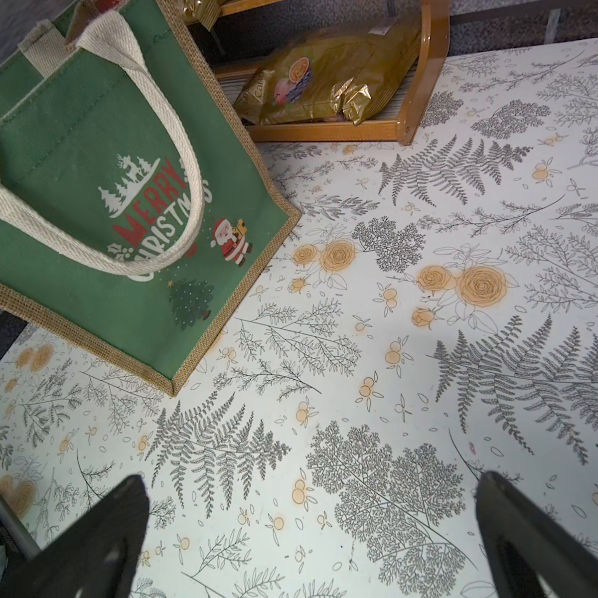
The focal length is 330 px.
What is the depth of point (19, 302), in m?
0.241
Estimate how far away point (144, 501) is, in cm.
9.8
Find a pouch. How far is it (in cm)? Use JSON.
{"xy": [74, 218], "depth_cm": 24.6}
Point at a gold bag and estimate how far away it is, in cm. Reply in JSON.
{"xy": [322, 78], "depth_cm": 44.0}
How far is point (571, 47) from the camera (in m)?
0.390
